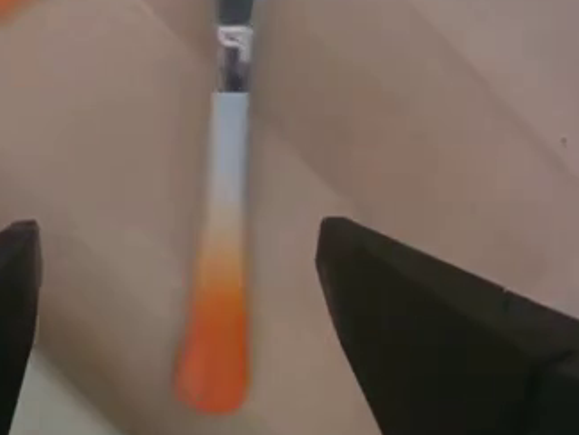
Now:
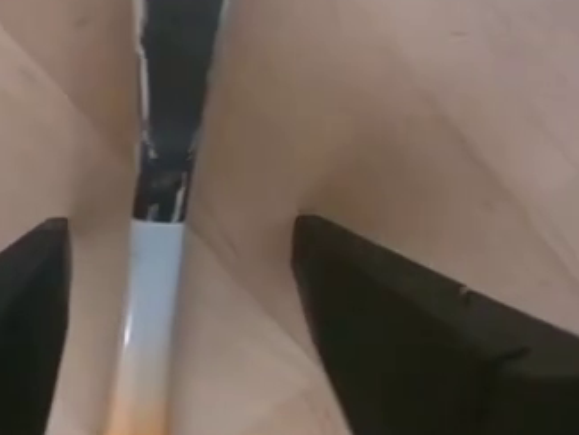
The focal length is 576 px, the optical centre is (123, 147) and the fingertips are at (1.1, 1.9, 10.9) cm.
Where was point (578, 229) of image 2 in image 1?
[522, 89]
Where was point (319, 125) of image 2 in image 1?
[339, 36]
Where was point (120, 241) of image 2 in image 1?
[204, 110]
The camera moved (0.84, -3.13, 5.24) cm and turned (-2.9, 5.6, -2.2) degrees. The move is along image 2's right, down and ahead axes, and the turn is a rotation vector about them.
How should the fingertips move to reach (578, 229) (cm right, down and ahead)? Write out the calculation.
In image 1: (522, 89)
Lens distortion: small
Corrected for the turn = (522, 89) rotated by (2.9, -5.6, 2.2) degrees = (448, 77)
Parallax in y = 77 - 229 = -152 px
Pixels from centre = 77 - 147 = -70 px
Depth = (focal length * move down - pixels from centre * move ahead) / parallax = (576 * (-3.13) - (-70) * 5.24) / (-152) = (-1802.88 - (-366.8)) / (-152) = -1436.08 / (-152) = 9.4 cm
Right of the camera = (x - centre x) * depth / focal length = (578 - 123) * 9.4 / 576 = 7.4 cm
Down from the camera = (y - centre y) * depth / focal length = (229 - 147) * 9.4 / 576 = 1.3 cm
From the fingertips = (right, down, depth) - fingertips = (7.4, 1.3, 9.4) - (1.1, 1.9, 10.9) = (6.3, -0.6, -1.5) cm
Between the fingers? no
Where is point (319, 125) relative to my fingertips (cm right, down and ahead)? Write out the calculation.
In image 1: (339, 36)
Lens distortion: small
Corrected for the turn = (339, 36) rotated by (2.9, -5.6, 2.2) degrees = (283, 17)
Parallax in y = 17 - 125 = -108 px
Pixels from centre = 17 - 147 = -130 px
Depth = (focal length * move down - pixels from centre * move ahead) / parallax = (576 * (-3.13) - (-130) * 5.24) / (-108) = (-1802.88 - (-681.2)) / (-108) = -1121.68 / (-108) = 10.4 cm
Right of the camera = (x - centre x) * depth / focal length = (319 - 123) * 10.4 / 576 = 3.5 cm
Down from the camera = (y - centre y) * depth / focal length = (125 - 147) * 10.4 / 576 = -0.4 cm
From the fingertips = (right, down, depth) - fingertips = (3.5, -0.4, 10.4) - (1.1, 1.9, 10.9) = (2.4, -2.3, -0.5) cm
Between the fingers? no
